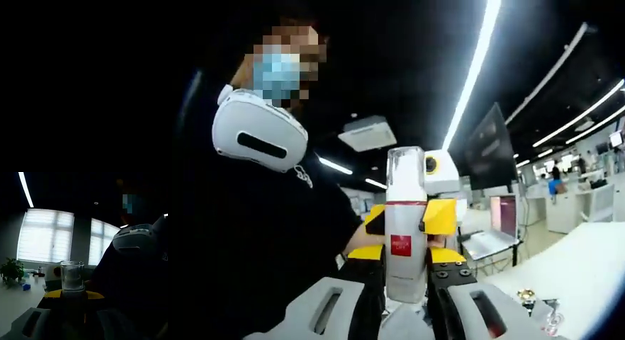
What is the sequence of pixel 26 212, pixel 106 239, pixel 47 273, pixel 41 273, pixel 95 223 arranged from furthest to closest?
pixel 106 239
pixel 95 223
pixel 26 212
pixel 41 273
pixel 47 273

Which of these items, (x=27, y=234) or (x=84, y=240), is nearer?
(x=27, y=234)

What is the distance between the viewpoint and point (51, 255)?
7.447 feet

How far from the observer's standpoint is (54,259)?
2.310m

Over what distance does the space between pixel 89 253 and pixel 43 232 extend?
170.4cm

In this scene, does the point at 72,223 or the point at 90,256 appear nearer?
the point at 72,223

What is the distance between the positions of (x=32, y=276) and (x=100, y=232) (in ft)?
8.857

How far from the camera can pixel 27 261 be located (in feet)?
6.331

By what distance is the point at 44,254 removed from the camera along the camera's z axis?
217.1cm

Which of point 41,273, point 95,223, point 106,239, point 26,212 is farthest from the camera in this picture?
point 106,239

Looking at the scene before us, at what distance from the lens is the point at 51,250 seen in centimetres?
226.0

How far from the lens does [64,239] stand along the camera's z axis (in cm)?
240.6

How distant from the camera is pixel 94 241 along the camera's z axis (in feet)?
9.219

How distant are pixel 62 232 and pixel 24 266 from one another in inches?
65.64

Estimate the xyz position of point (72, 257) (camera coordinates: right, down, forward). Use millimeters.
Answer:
(-354, 59, 2490)

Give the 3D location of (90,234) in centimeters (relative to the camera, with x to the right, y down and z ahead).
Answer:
(26.4, -79.5, 274.1)

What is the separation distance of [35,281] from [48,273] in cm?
106.5

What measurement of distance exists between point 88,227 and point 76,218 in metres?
0.527

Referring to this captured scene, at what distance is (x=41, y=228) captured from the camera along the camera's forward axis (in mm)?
2083

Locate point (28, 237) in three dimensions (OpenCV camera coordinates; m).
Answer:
(-1.716, -0.612, 1.931)

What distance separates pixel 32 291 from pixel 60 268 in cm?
81.0

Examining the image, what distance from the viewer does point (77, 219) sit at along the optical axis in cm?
250.8

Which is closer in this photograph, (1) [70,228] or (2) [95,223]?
(1) [70,228]
